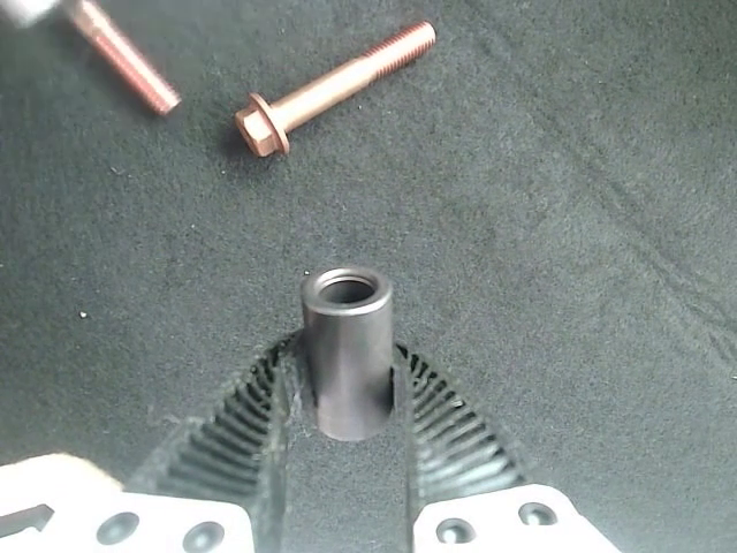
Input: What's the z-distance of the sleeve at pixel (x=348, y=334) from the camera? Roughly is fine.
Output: Somewhere near 11 centimeters.
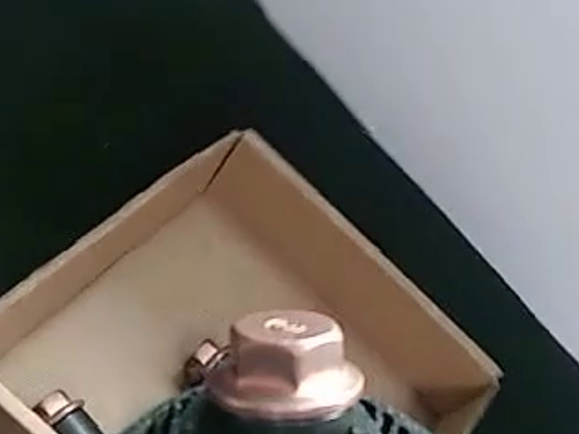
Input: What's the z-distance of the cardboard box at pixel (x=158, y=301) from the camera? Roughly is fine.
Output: Somewhere near 34 centimeters.
